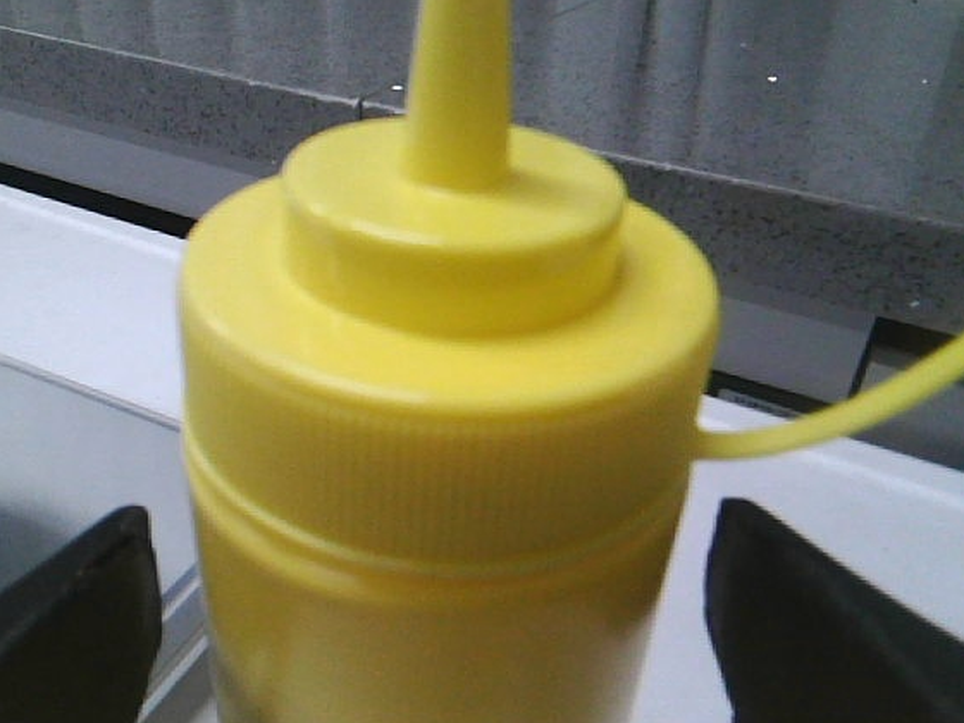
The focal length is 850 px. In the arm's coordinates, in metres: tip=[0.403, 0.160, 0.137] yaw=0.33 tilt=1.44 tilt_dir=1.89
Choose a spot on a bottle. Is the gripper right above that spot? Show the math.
Bottle: at (450, 341)
Going straight down, the gripper lands at: (453, 567)
Offset right in the picture ≈ -0.002 m
Offset up in the picture ≈ -0.019 m (measured parallel to the ground, though from here the point appears above the landing spot)
Picture right, in the arm's axes = (cos(yaw), sin(yaw)) = (cos(0.33), sin(0.33)) = (0.946, 0.324)
Picture up, in the arm's axes = (-sin(yaw), cos(yaw)) = (-0.324, 0.946)
Move = offset right × picture right + offset up × picture up = -0.002 × (0.946, 0.324) + (-0.019) × (-0.324, 0.946) = (0.004, -0.019) m
New position = tip + move = (0.403, 0.160) + (0.004, -0.019) = (0.407, 0.141) m
Distance to move = √(0.004² + (-0.019)²) = 0.019 m
Lined up (within 0.02 m)? 0.019 < 0.02, so yes
